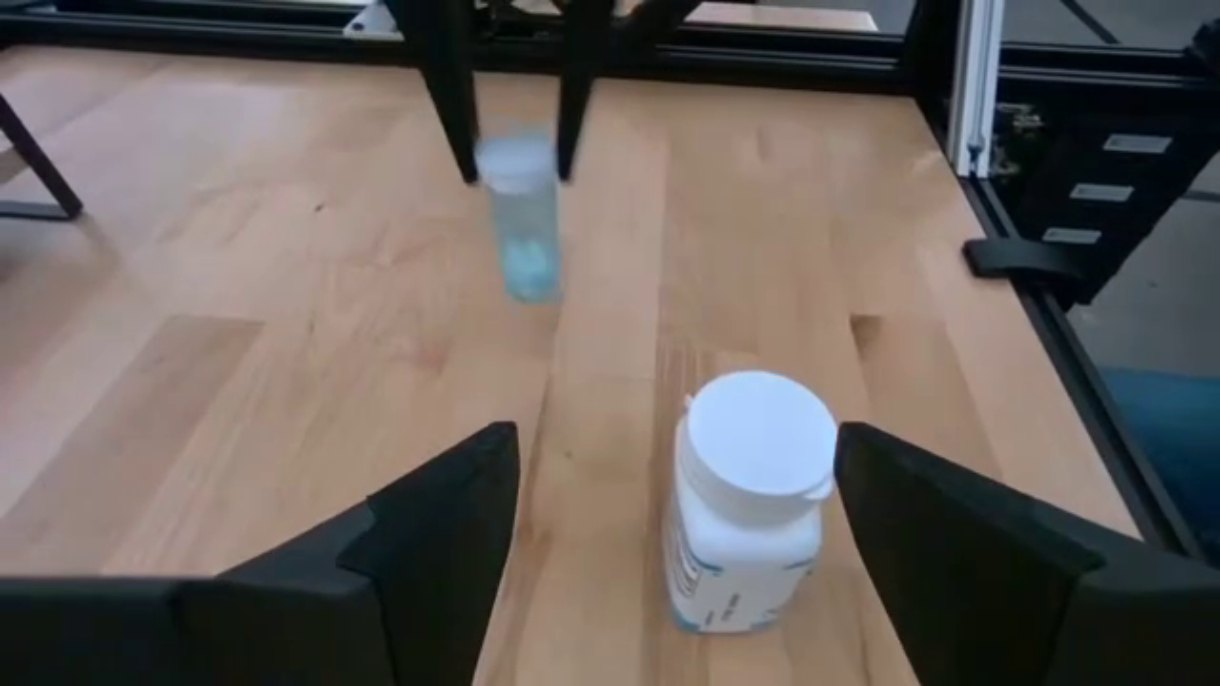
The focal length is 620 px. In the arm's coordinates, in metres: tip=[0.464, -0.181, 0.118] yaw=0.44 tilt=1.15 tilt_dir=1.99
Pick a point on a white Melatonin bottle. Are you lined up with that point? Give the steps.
White Melatonin bottle: at (752, 500)
Going straight down, the gripper lands at: (624, 681)
Error right in the picture ≈ 0.025 m
Error up in the picture ≈ 0.015 m
Picture right, in the arm's axes = (cos(yaw), sin(yaw)) = (cos(0.44), sin(0.44)) = (0.905, 0.426)
Picture up, in the arm's axes = (-sin(yaw), cos(yaw)) = (-0.426, 0.905)
Move = error right * picture right + error up * picture up = 0.025 * (0.905, 0.426) + 0.015 * (-0.426, 0.905) = (0.016, 0.024) m
Target = tip + move = (0.464, -0.181) + (0.016, 0.024) = (0.480, -0.157) m
Length of the move = sqrt(0.016^2 + 0.024^2) = 0.029 m
Lined up (within 0.02 m)? 0.029 >= 0.02, so no
